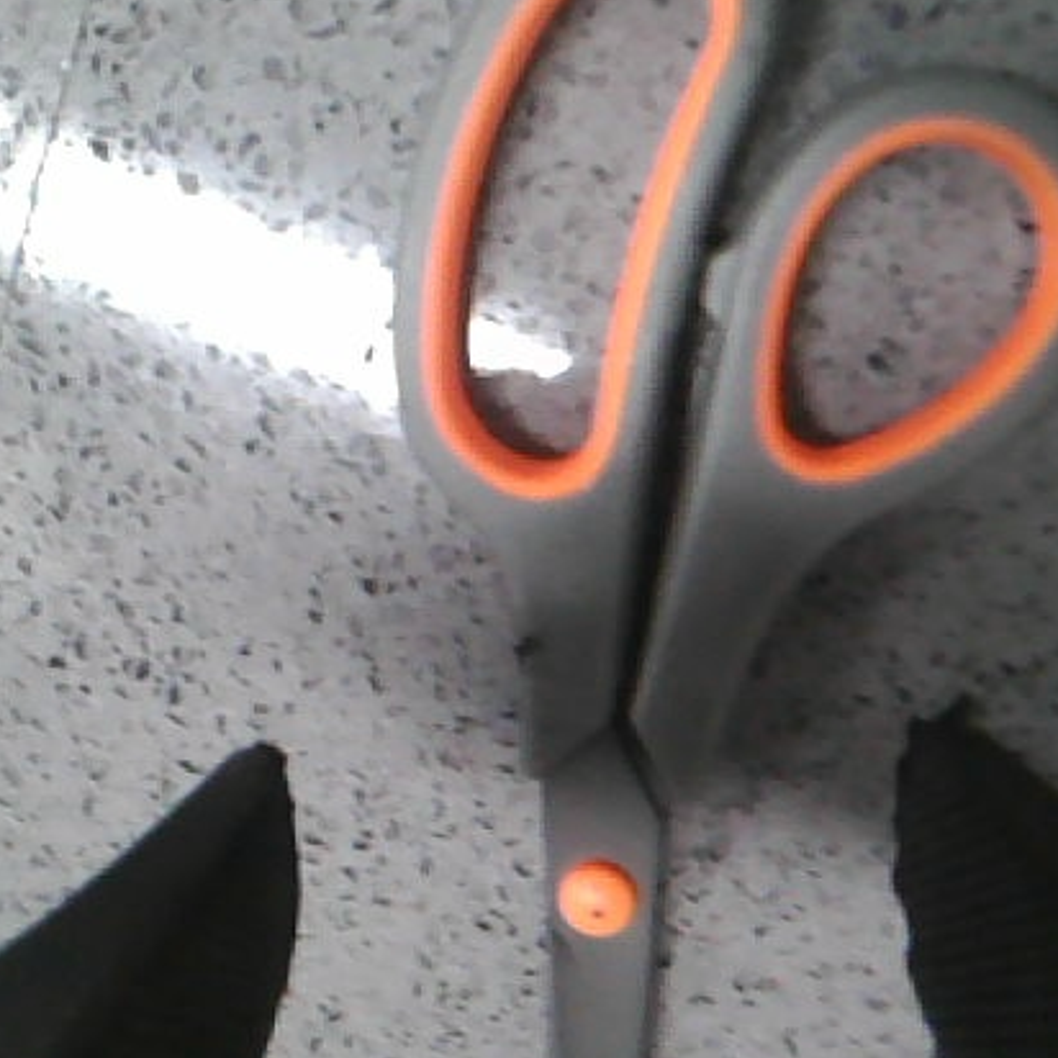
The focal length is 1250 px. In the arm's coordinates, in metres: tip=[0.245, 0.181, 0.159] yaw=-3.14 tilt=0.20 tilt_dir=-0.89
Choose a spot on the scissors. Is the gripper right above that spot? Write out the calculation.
Scissors: at (661, 450)
Where the gripper would land: (649, 675)
Offset right in the image ≈ 0.002 m
Offset up in the image ≈ 0.029 m
Image right, in the arm's axes = (cos(yaw), sin(yaw)) = (cos(-3.14), sin(-3.14)) = (-1.000, -0.002)
Image up, in the arm's axes = (-sin(yaw), cos(yaw)) = (0.002, -1.000)
Move = offset right · image right + offset up · image up = 0.002 · (-1.000, -0.002) + 0.029 · (0.002, -1.000) = (-0.002, -0.029) m
Target = tip + move = (0.245, 0.181) + (-0.002, -0.029) = (0.243, 0.152) m
Length of the move = √((-0.002)² + (-0.029)²) = 0.029 m
Lined up (within 0.02 m)? 0.029 ≥ 0.02, so no
